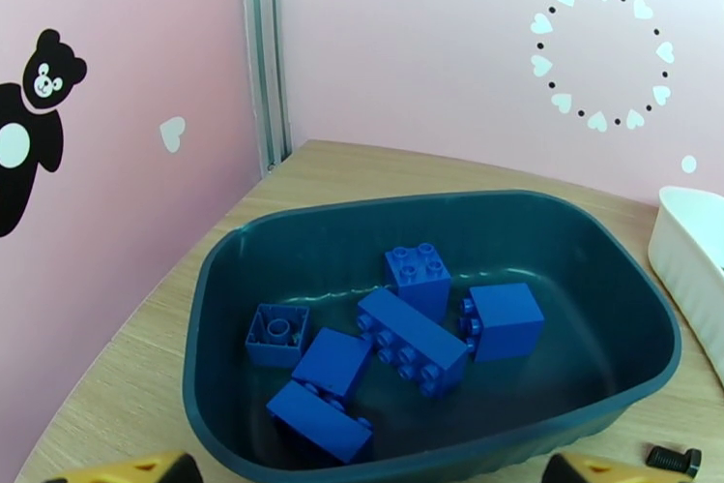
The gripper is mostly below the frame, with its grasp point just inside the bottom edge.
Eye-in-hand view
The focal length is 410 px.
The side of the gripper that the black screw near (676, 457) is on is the right.
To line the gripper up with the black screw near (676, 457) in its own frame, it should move 0.17 m to the right and 0.07 m down.
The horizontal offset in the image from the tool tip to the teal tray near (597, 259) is 0.15 m to the right.
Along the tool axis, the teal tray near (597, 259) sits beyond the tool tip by 0.15 m.
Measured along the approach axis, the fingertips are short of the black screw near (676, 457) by 0.03 m.
